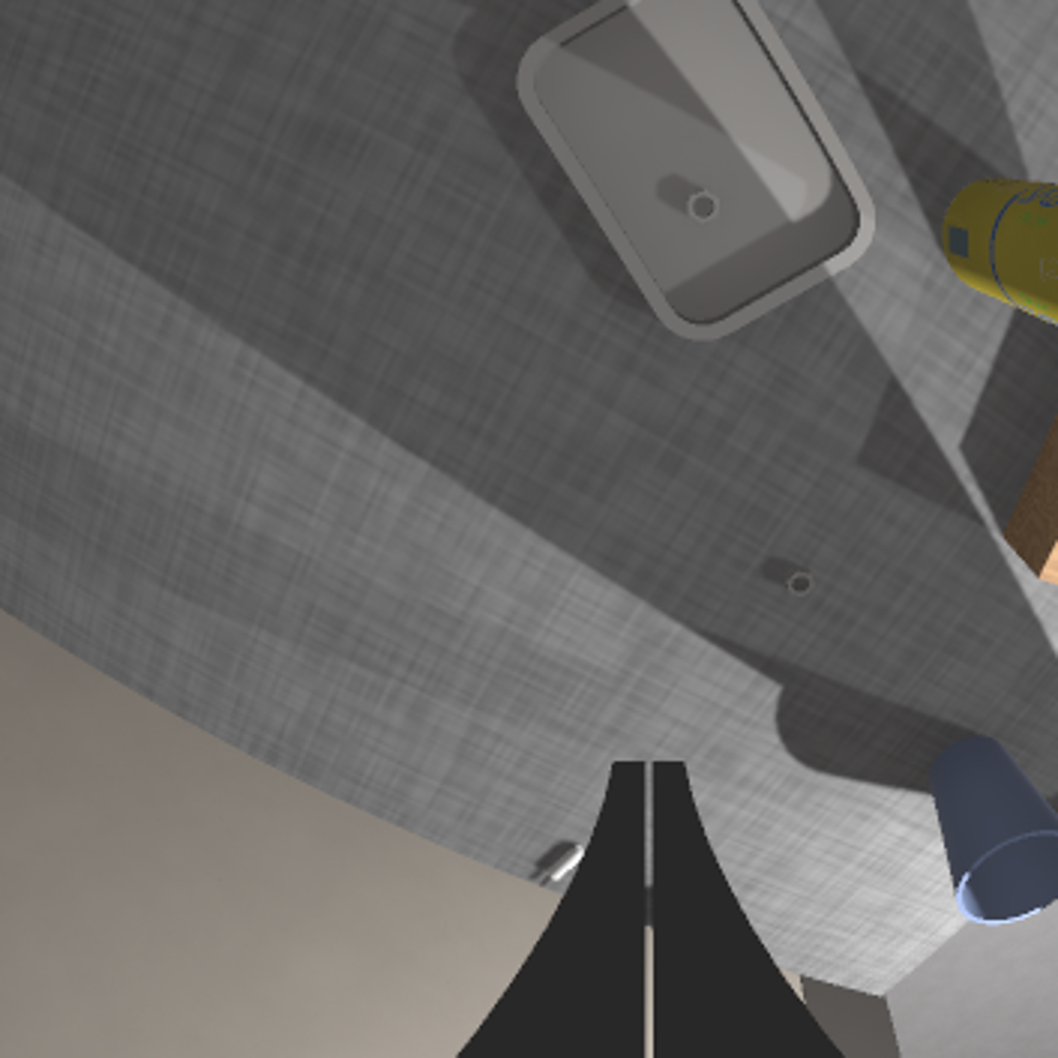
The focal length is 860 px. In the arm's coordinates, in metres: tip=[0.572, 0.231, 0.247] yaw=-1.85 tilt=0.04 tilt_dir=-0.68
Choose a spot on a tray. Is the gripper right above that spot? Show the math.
Tray: pixel (687, 127)
Going straight down, the gripper lands at: (637, 312)
Error right in the image ~ 0.021 m
Error up in the image ~ 0.081 m
Image right, in the arm's axes = (cos(yaw), sin(yaw)) = (cos(-1.85), sin(-1.85)) = (-0.276, -0.961)
Image up, in the arm's axes = (-sin(yaw), cos(yaw)) = (0.961, -0.276)
Move = error right * image right + error up * image up = 0.021 * (-0.276, -0.961) + 0.081 * (0.961, -0.276) = (0.072, -0.043) m
Target = tip + move = (0.572, 0.231) + (0.072, -0.043) = (0.644, 0.188) m
Distance to move = sqrt(0.072**2 + (-0.043)**2) = 0.084 m
Lined up (within 0.02 m)? 0.084 >= 0.02, so no
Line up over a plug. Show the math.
Plug: pixel (564, 864)
Going straight down, the gripper lands at: (637, 312)
Error right in the image ~ -0.045 m
Error up in the image ~ -0.322 m
Image right, in the arm's axes = (cos(yaw), sin(yaw)) = (cos(-1.85), sin(-1.85)) = (-0.276, -0.961)
Image up, in the arm's axes = (-sin(yaw), cos(yaw)) = (0.961, -0.276)
Move = error right * image right + error up * image up = -0.045 * (-0.276, -0.961) + (-0.322) * (0.961, -0.276) = (-0.297, 0.132) m
Target = tip + move = (0.572, 0.231) + (-0.297, 0.132) = (0.275, 0.363) m
Distance to move = sqrt((-0.297)**2 + 0.132**2) = 0.325 m
Lined up before the move (within 0.02 m)? 0.325 >= 0.02, so no
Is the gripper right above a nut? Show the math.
Nut: pixel (798, 588)
Going straight down, the gripper lands at: (637, 312)
Error right in the image ~ 0.079 m
Error up in the image ~ -0.135 m
Image right, in the arm's axes = (cos(yaw), sin(yaw)) = (cos(-1.85), sin(-1.85)) = (-0.276, -0.961)
Image up, in the arm's axes = (-sin(yaw), cos(yaw)) = (0.961, -0.276)
Move = error right * image right + error up * image up = 0.079 * (-0.276, -0.961) + (-0.135) * (0.961, -0.276) = (-0.152, -0.039) m
Target = tip + move = (0.572, 0.231) + (-0.152, -0.039) = (0.420, 0.192) m
Distance to move = sqrt((-0.152)**2 + (-0.039)**2) = 0.157 m
Lined up (within 0.02 m)? 0.157 >= 0.02, so no
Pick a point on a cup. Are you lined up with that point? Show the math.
Cup: pixel (990, 819)
Going straight down, the gripper lands at: (637, 312)
Error right in the image ~ 0.179 m
Error up in the image ~ -0.235 m
Image right, in the arm's axes = (cos(yaw), sin(yaw)) = (cos(-1.85), sin(-1.85)) = (-0.276, -0.961)
Image up, in the arm's axes = (-sin(yaw), cos(yaw)) = (0.961, -0.276)
Move = error right * image right + error up * image up = 0.179 * (-0.276, -0.961) + (-0.235) * (0.961, -0.276) = (-0.275, -0.107) m
Target = tip + move = (0.572, 0.231) + (-0.275, -0.107) = (0.297, 0.124) m
Distance to move = sqrt((-0.275)**2 + (-0.107)**2) = 0.295 m
Lined up (within 0.02 m)? 0.295 >= 0.02, so no
